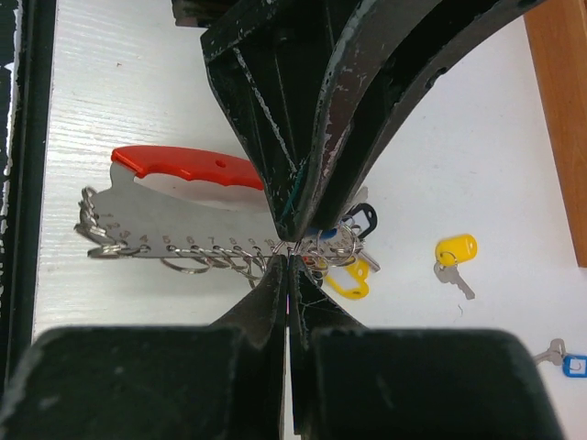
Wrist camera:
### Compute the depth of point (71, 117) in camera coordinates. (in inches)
I'd say 8 inches.

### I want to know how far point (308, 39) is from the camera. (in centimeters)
Somewhere near 11 centimeters.

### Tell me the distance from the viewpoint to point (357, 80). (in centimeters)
Approximately 10 centimeters.

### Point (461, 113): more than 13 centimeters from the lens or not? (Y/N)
Y

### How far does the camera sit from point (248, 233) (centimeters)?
17 centimeters, roughly.

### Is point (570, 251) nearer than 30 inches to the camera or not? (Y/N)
Y

